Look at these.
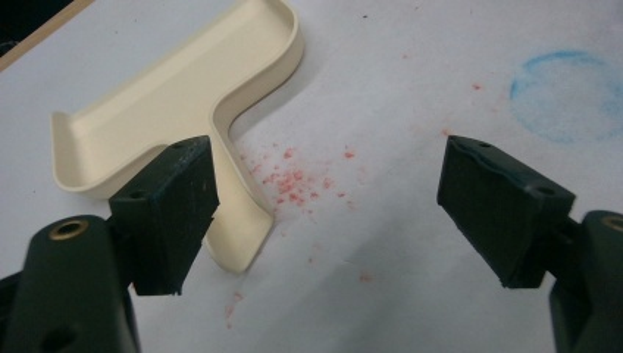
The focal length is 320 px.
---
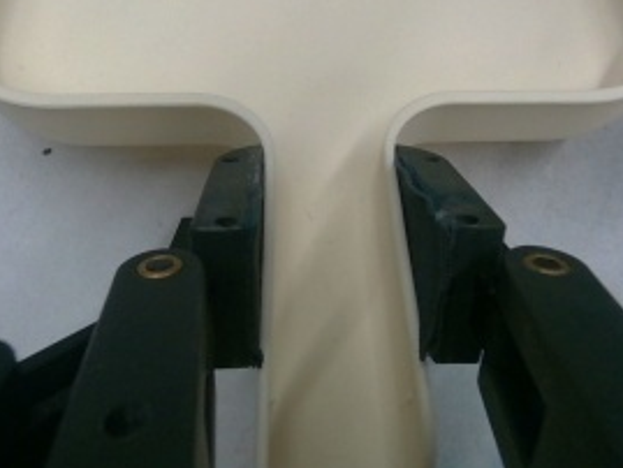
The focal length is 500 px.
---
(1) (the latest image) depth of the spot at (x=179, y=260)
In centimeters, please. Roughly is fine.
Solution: 7 cm
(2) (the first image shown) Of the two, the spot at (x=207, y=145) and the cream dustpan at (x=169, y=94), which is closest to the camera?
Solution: The spot at (x=207, y=145)
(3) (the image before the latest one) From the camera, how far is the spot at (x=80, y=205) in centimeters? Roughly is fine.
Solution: 20 cm
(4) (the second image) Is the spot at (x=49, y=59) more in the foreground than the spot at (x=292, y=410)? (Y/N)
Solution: N
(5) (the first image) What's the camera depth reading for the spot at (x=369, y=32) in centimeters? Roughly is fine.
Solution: 19 cm
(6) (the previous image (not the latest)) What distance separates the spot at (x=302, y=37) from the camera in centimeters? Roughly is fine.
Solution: 19 cm
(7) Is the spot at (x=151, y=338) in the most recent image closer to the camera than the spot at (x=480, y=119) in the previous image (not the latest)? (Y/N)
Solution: Y
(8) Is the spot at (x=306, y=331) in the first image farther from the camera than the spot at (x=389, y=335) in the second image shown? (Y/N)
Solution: Y
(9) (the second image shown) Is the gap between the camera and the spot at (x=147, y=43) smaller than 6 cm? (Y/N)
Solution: N
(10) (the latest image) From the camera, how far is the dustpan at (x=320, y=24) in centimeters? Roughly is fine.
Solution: 13 cm
